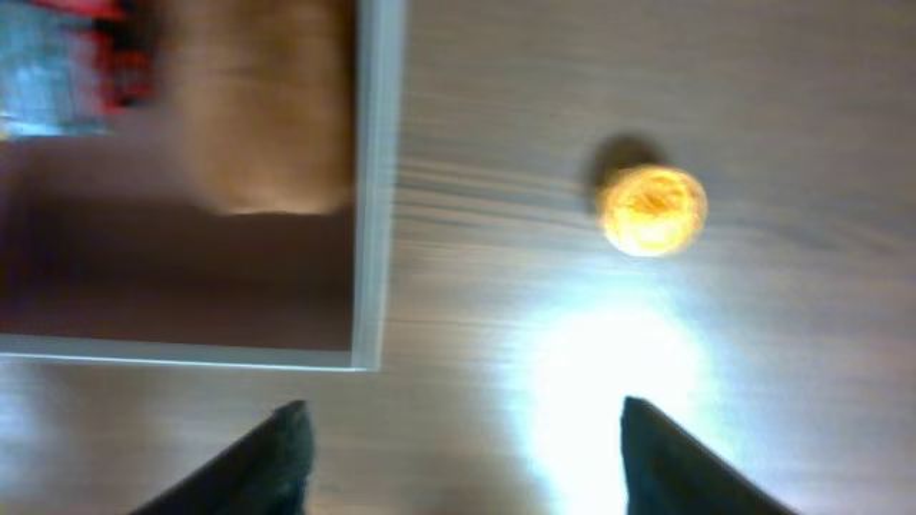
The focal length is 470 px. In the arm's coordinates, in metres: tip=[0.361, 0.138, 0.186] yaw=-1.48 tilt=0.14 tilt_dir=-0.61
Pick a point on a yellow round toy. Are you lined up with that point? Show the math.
Yellow round toy: pixel (650, 198)
Where the gripper would land: (426, 211)
Error right in the picture ~ 0.128 m
Error up in the picture ~ 0.011 m
Picture right, in the arm's axes = (cos(yaw), sin(yaw)) = (cos(-1.48), sin(-1.48)) = (0.091, -0.996)
Picture up, in the arm's axes = (-sin(yaw), cos(yaw)) = (0.996, 0.091)
Move = error right * picture right + error up * picture up = 0.128 * (0.091, -0.996) + 0.011 * (0.996, 0.091) = (0.023, -0.126) m
New position = tip + move = (0.361, 0.138) + (0.023, -0.126) = (0.384, 0.012) m
Distance to move = sqrt(0.023**2 + (-0.126)**2) = 0.128 m
Lined up (within 0.02 m)? 0.128 >= 0.02, so no
